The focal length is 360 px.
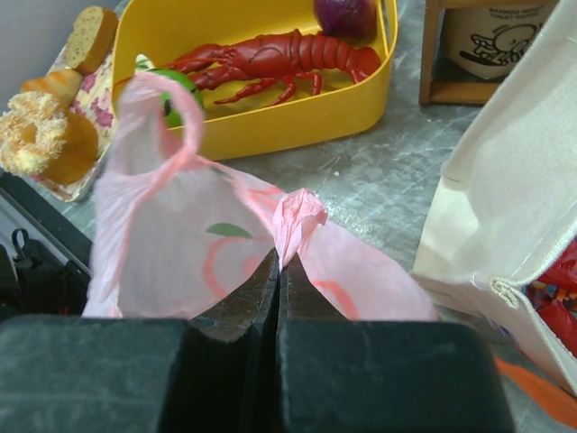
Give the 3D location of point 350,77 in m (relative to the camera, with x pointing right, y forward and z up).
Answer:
(0.065, 0.417, 0.162)

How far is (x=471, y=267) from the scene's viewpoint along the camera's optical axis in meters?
0.274

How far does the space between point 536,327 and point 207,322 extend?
0.370 feet

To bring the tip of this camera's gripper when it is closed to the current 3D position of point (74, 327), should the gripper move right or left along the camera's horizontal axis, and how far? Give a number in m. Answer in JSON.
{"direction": "left", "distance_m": 0.016}

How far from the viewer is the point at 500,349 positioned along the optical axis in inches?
12.93

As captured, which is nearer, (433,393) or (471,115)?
(433,393)

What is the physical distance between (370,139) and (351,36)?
12.7 cm

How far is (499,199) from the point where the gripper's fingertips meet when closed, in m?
0.180

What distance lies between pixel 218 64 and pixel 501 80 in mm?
336

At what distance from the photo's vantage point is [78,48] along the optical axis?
57.2 cm

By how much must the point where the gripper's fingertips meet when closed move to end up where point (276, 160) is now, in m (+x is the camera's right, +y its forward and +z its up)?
(-0.019, 0.301, 0.088)

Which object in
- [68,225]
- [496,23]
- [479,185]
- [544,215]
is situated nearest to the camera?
[544,215]

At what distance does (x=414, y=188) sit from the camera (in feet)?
1.286

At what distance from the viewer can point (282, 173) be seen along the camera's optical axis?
0.443 m

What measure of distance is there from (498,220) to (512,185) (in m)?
0.039

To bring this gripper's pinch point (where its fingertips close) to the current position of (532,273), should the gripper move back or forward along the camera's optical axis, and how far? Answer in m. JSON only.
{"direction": "back", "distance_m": 0.029}

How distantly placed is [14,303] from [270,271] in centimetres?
43.6

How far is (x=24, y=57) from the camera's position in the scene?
579mm

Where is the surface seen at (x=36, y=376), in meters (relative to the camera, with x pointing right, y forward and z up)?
(-0.023, 0.031, -0.014)

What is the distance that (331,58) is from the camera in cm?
39.9

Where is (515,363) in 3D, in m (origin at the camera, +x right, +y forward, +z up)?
(0.202, 0.322, -0.137)

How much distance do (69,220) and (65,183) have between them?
59 mm

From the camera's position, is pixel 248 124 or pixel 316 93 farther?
pixel 316 93

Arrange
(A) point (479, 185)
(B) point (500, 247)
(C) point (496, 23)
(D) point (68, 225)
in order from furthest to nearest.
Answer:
1. (D) point (68, 225)
2. (C) point (496, 23)
3. (A) point (479, 185)
4. (B) point (500, 247)

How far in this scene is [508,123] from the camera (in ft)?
0.728

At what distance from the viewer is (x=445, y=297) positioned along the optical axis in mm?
346

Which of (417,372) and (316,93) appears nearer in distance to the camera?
(417,372)
